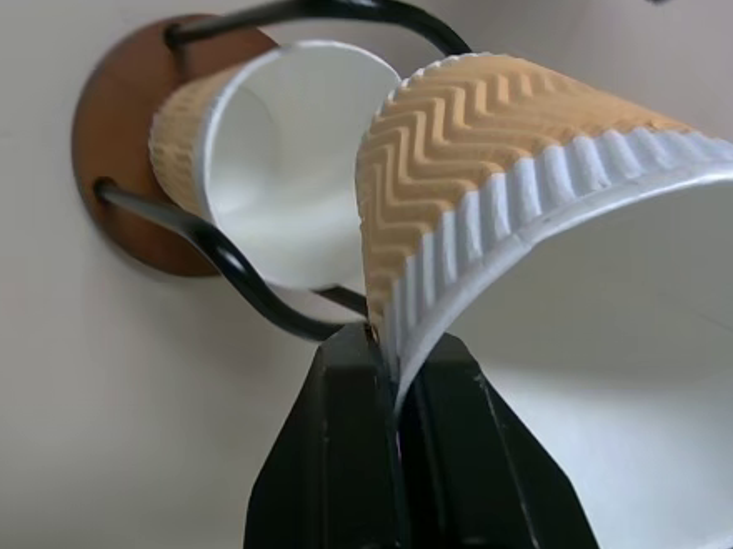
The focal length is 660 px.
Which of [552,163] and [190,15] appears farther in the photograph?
[190,15]

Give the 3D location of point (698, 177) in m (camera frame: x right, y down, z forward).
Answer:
(0.034, -0.010, 0.070)

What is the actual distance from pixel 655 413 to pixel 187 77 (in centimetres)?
21.0

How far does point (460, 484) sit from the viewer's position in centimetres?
6.4

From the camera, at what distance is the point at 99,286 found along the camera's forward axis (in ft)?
0.861

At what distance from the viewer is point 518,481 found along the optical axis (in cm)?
6.6

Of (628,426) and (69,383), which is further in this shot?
(69,383)

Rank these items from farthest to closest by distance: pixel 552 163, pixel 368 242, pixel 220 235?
pixel 220 235 → pixel 368 242 → pixel 552 163

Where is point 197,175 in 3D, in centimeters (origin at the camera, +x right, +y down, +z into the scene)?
(-5.0, -2.9, 19.0)

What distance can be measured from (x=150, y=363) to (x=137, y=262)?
0.154 ft

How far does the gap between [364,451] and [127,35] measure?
0.230 metres

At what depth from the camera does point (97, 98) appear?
23.7 centimetres

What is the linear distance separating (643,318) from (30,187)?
0.217 metres

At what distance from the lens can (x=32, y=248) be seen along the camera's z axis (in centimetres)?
24.4

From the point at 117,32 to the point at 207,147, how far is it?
0.102 metres

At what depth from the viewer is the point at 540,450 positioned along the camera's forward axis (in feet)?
0.226

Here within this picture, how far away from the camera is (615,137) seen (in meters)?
0.079

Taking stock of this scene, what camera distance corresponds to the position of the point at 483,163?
8.4 cm

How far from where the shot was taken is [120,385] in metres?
0.278

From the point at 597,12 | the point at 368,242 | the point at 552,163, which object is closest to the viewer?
the point at 552,163

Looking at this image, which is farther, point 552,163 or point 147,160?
point 147,160

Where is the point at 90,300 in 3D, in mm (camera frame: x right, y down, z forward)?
(-113, 11, 261)

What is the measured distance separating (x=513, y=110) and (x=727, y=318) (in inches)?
1.85
